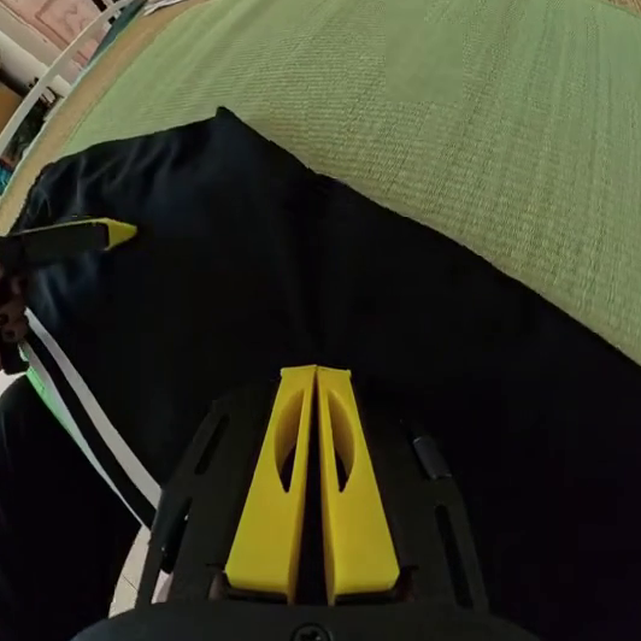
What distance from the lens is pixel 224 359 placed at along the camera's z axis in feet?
0.658

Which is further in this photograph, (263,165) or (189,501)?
(263,165)

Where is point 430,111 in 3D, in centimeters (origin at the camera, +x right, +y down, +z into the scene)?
(7.8, -15.4, 21.9)

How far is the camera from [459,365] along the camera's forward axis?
15.9cm

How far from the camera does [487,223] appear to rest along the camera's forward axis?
180 millimetres

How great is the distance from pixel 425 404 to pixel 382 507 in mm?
101

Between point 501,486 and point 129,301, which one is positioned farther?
point 129,301

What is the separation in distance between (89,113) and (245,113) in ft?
1.394

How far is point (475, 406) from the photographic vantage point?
0.152 m

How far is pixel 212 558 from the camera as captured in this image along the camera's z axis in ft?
0.176

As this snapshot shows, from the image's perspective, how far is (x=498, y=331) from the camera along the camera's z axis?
0.159 m

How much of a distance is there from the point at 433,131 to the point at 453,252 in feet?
0.324

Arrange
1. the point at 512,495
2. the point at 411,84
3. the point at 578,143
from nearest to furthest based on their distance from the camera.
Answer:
the point at 512,495 < the point at 578,143 < the point at 411,84

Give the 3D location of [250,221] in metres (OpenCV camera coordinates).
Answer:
(-0.046, -0.067, 0.221)

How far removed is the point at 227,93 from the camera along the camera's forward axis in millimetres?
314

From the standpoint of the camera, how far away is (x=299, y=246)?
0.670 feet

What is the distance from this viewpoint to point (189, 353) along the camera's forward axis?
0.680 ft

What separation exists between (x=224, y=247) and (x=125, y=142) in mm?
235

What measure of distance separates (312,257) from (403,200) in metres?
0.066

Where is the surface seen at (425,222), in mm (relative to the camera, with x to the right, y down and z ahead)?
(61, -59, 193)

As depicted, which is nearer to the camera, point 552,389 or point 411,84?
point 552,389

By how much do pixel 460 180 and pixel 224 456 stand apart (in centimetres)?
20.1

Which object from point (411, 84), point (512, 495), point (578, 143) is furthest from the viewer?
point (411, 84)
